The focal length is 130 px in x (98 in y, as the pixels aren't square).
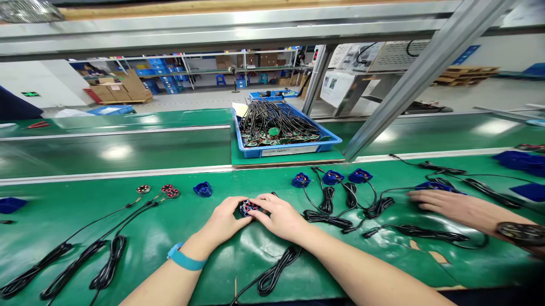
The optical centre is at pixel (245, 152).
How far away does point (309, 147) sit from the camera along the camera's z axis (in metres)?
0.498

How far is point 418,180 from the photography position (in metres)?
0.458

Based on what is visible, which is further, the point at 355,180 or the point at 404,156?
the point at 404,156

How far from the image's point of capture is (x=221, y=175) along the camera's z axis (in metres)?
0.511

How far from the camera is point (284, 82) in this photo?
4598 mm

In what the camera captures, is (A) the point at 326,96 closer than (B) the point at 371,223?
No

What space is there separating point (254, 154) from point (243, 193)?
184mm

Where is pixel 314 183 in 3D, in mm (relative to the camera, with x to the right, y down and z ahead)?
(242, 143, 468)

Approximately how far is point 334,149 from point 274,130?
0.259 m

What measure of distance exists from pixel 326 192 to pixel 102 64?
33.464ft

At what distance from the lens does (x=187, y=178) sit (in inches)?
20.15

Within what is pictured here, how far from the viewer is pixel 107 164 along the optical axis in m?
1.247

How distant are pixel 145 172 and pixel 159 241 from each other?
34.4cm

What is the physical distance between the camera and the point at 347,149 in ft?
1.647

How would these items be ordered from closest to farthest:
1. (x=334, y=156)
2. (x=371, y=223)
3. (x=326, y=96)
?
1. (x=371, y=223)
2. (x=334, y=156)
3. (x=326, y=96)

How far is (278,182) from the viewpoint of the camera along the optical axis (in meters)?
0.465

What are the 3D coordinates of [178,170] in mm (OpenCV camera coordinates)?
(-278, 96, 548)

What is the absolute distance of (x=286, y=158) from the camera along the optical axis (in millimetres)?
521

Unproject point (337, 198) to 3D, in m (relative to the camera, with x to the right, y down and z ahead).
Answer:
(0.277, 0.181, 0.405)

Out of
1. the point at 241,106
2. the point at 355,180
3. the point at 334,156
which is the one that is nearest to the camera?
the point at 355,180

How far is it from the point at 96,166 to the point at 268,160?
1.744 m

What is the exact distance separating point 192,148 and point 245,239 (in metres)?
0.735

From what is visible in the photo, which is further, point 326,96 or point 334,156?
point 326,96
